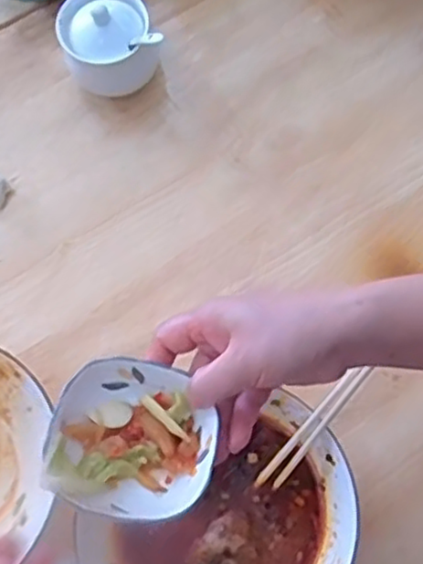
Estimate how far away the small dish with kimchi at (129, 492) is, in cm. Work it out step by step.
Edge pixels: (44, 440), (218, 440)
Real size ~ 9.9 cm
Size in the image = 218 - 44 = 174 px
Focal length ~ 690 px
Depth = focal length * real size / size in the image = 690 * 9.9 / 174 = 39.3 cm
